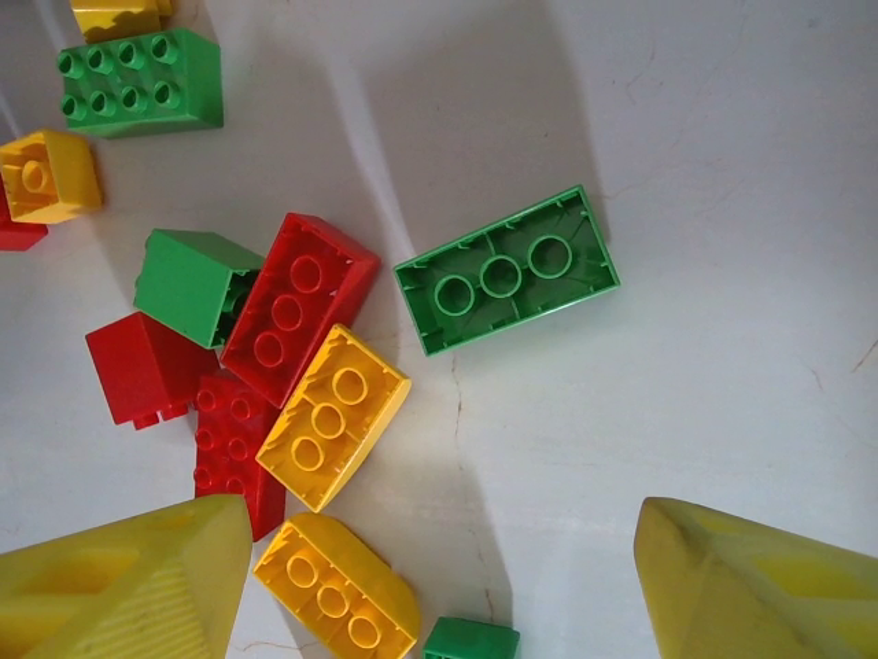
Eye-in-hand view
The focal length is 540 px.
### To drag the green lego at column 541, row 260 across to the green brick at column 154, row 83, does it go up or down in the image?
up

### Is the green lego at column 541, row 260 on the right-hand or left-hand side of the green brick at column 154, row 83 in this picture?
right

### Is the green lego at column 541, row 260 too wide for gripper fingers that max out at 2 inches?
no

